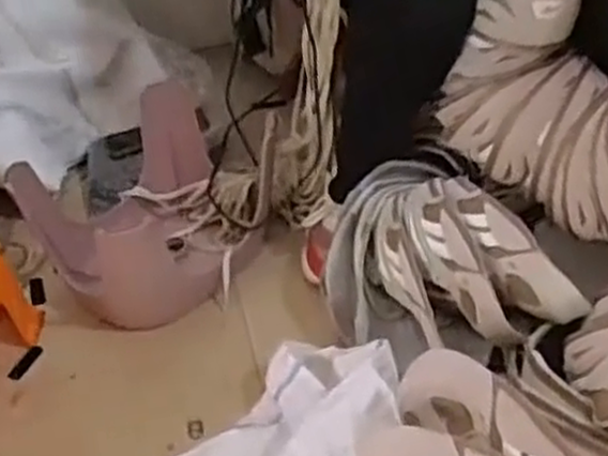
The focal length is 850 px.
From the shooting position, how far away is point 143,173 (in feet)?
4.004

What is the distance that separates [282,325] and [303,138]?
0.856ft

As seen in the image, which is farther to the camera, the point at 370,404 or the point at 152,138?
the point at 152,138

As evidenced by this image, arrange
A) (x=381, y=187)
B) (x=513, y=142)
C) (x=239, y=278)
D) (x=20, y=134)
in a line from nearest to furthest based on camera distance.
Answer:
1. (x=513, y=142)
2. (x=381, y=187)
3. (x=239, y=278)
4. (x=20, y=134)

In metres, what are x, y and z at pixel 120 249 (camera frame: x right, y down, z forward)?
(-0.208, 0.025, 0.963)

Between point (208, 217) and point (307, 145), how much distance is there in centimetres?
17.8

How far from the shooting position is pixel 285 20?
4.431 feet

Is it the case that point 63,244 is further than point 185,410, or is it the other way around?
point 63,244

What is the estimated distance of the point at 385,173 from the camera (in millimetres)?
1030

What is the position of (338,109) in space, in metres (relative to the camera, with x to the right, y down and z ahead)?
(0.046, -0.156, 1.122)

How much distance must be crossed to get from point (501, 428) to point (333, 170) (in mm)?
520

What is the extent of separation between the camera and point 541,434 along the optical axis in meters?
0.671

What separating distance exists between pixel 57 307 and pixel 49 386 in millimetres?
132

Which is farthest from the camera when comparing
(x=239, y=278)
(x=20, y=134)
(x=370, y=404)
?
(x=20, y=134)

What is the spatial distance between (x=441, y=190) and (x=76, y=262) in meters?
0.498

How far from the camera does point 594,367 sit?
29.03 inches

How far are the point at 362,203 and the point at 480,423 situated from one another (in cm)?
37.2

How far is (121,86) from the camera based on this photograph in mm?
1406

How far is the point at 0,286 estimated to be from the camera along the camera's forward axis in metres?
1.011

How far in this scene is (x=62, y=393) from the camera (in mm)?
1019

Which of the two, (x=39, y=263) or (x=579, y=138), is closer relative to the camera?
(x=579, y=138)

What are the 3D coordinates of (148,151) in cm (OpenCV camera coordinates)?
(-22.3, -11.0, 121.7)

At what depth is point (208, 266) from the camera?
3.445 feet
